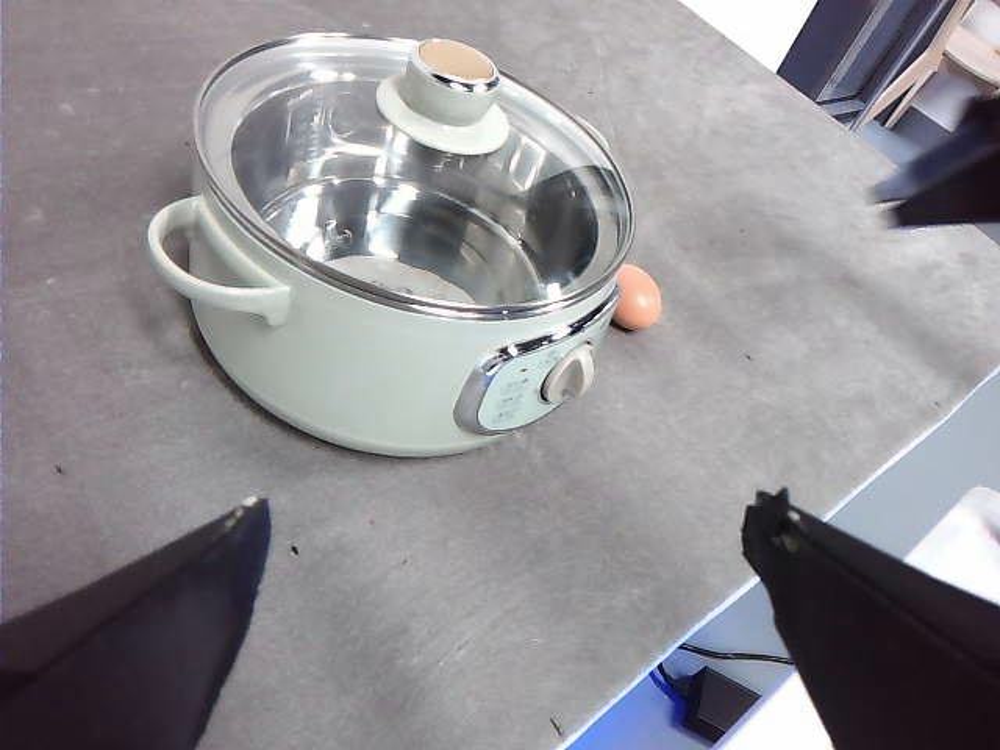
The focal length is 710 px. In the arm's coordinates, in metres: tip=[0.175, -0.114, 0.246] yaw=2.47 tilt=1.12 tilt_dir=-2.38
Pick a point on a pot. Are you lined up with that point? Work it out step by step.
Pot: pixel (375, 328)
Going straight down, the gripper lands: below the image
Gap right in the image ~ -0.031 m
Gap up in the image ~ 0.167 m
Image right, in the arm's axes = (cos(yaw), sin(yaw)) = (cos(2.47), sin(2.47)) = (-0.783, 0.622)
Image up, in the arm's axes = (-sin(yaw), cos(yaw)) = (-0.622, -0.783)
Move = gap right * image right + gap up * image up = -0.031 * (-0.783, 0.622) + 0.167 * (-0.622, -0.783) = (-0.080, -0.150) m
Target = tip + move = (0.175, -0.114) + (-0.080, -0.150) = (0.095, -0.264) m
Length of the move = sqrt((-0.080)**2 + (-0.150)**2) = 0.170 m
Lined up (within 0.02 m)? 0.170 >= 0.02, so no
